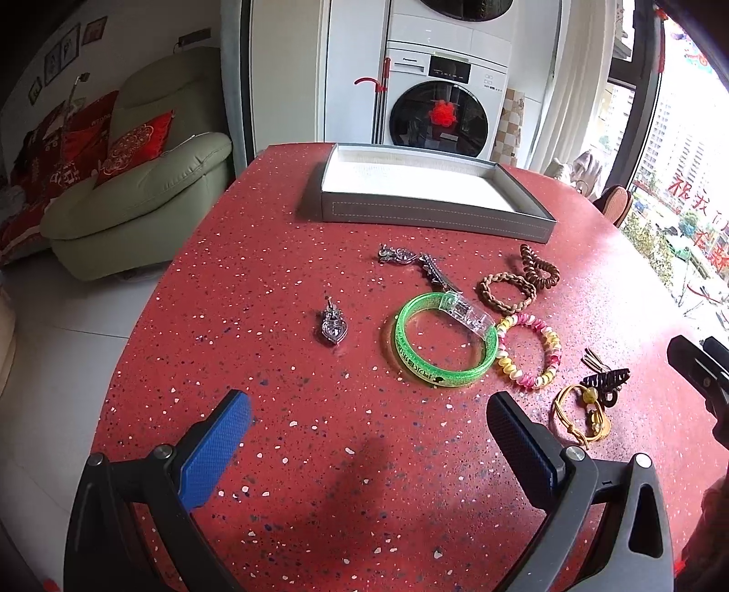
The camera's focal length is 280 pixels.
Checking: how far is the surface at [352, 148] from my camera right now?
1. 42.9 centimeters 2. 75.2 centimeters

1.

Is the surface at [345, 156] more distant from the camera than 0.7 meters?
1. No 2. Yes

1.

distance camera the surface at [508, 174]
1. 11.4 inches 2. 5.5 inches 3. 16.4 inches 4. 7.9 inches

3.

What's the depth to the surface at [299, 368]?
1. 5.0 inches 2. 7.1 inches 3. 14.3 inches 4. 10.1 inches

2.

